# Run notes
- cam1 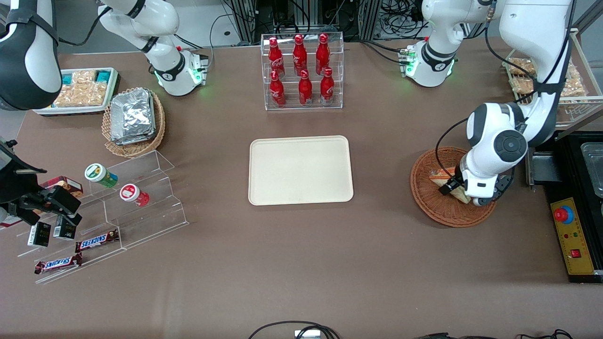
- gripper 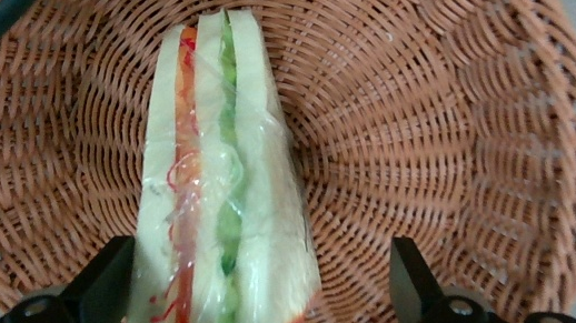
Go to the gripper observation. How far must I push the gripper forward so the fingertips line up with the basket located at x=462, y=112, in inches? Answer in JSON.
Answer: {"estimate_in": 2.1}
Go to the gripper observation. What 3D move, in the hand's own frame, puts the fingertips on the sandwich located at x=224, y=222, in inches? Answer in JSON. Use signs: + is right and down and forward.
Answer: {"right_in": -0.5, "down_in": -0.7, "forward_in": -0.7}
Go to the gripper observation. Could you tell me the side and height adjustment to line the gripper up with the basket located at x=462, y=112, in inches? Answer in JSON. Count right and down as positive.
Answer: {"right_in": 3.6, "down_in": -1.6}
